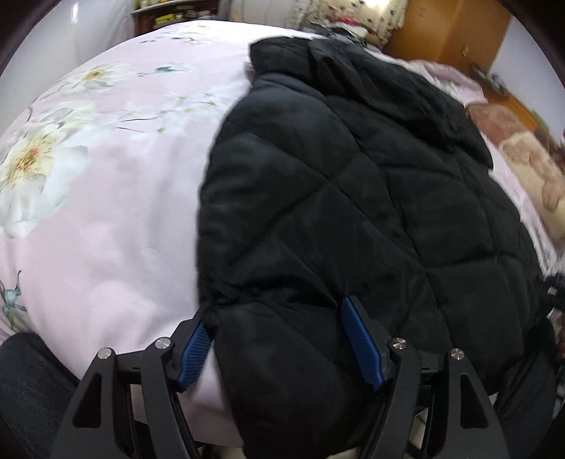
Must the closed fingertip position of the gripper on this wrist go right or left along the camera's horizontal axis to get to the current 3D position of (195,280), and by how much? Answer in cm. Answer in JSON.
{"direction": "left", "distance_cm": 4.3}

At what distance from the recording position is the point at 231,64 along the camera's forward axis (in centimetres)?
26.2

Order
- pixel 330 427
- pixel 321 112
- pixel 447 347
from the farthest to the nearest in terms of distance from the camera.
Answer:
pixel 321 112 > pixel 447 347 > pixel 330 427

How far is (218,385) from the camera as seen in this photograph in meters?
0.077

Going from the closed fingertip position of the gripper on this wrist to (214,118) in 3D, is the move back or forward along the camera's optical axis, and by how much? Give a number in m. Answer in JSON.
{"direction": "forward", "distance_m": 0.044}

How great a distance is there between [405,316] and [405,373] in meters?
0.051

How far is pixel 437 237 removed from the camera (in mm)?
126

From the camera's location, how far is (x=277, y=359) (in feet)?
0.259

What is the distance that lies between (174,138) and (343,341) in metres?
0.188

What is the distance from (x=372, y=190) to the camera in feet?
0.400

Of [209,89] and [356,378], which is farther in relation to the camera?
[209,89]

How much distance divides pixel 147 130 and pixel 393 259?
8.56 inches

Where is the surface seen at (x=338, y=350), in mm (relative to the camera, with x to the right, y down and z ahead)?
(27, 49, 88)

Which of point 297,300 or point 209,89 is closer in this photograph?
point 297,300

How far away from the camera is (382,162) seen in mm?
137

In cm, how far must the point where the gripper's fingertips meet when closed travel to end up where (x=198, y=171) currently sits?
10.1

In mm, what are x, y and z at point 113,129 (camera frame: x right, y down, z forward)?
(-158, -109, 141)

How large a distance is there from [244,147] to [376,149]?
0.099 metres

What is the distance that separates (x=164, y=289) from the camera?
10.1cm

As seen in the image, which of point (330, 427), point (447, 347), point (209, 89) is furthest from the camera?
point (209, 89)

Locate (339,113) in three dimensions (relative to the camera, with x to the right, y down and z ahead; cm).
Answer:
(5.4, -11.4, 16.3)

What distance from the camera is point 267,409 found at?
6.8cm

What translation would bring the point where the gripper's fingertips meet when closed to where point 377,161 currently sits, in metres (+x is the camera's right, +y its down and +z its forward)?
(0.071, -0.093, 0.005)

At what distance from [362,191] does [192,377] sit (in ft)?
0.419

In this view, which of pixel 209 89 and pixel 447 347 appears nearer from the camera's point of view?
pixel 447 347

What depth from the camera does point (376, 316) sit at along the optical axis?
0.319 ft

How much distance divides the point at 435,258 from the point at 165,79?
1.178 feet
